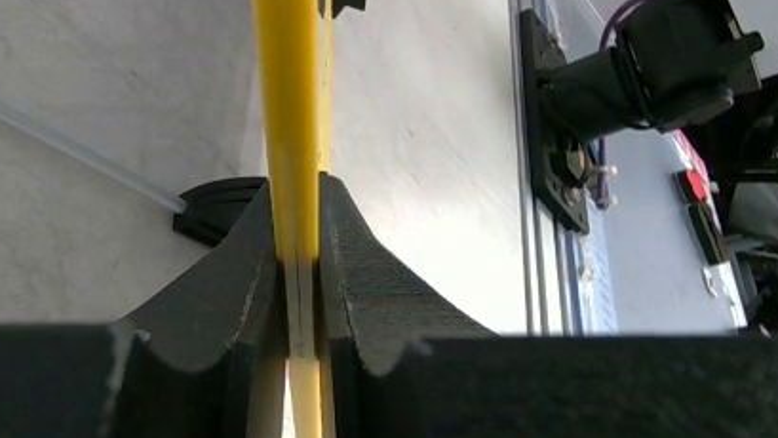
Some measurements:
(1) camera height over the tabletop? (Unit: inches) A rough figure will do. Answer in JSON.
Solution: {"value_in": 7}
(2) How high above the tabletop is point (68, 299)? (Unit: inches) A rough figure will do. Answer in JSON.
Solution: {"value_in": 0}
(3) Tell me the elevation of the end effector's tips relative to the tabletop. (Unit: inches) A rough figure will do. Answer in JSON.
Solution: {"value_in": 3}
